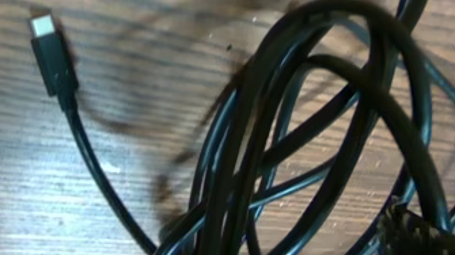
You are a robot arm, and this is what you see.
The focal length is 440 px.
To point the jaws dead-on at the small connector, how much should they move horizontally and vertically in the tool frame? Left 2 inches; up 0 inches
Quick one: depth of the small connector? Approx. 6 inches
